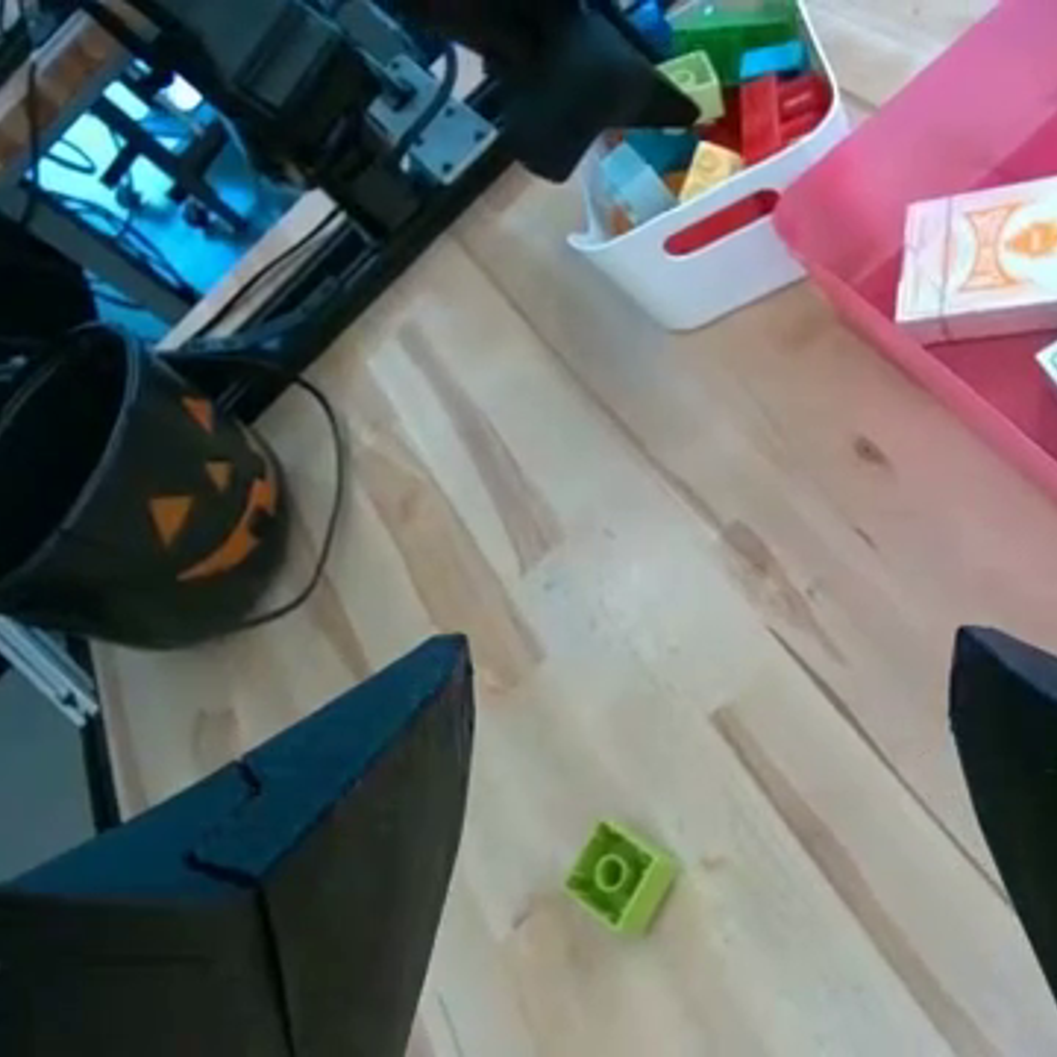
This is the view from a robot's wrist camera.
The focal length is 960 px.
<question>Can you estimate how wide the green block at pixel column 623, row 876 actually is?
A. 7.8 cm B. 3.8 cm C. 1.8 cm D. 16.4 cm</question>
<answer>B.</answer>
<question>how far away is the green block at pixel column 623, row 876 from the camera in this shot
A. 21.9 cm B. 36.7 cm</question>
<answer>B.</answer>
